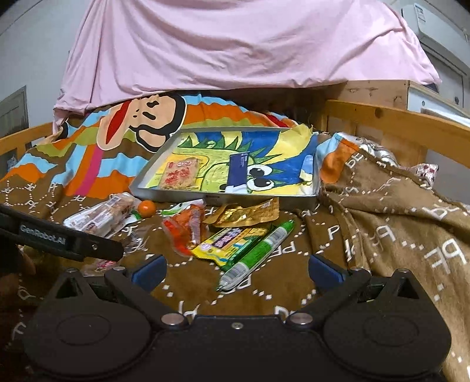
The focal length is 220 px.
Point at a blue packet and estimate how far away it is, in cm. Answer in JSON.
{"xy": [238, 169], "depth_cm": 43.1}
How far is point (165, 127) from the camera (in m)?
0.586
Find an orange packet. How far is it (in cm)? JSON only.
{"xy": [188, 226], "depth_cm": 29.0}
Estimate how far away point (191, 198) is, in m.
0.368
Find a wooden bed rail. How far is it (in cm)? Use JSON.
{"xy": [397, 122], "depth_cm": 31.6}
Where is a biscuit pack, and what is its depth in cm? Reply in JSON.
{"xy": [180, 172], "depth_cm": 42.7}
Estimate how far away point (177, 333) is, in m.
0.049
